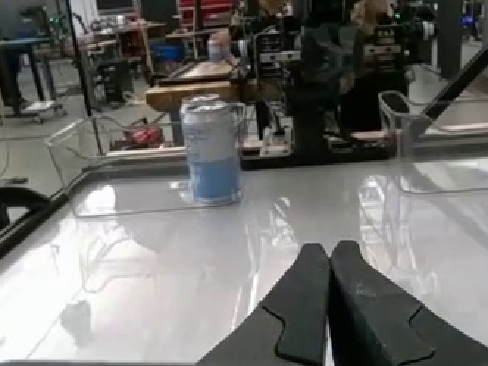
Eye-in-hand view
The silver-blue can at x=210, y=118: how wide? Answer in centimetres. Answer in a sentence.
It measures about 6.5 cm.
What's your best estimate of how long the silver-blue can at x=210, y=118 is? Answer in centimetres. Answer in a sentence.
It's about 13.3 cm long.
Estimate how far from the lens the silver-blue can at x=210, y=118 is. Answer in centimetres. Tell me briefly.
Around 60.8 cm.
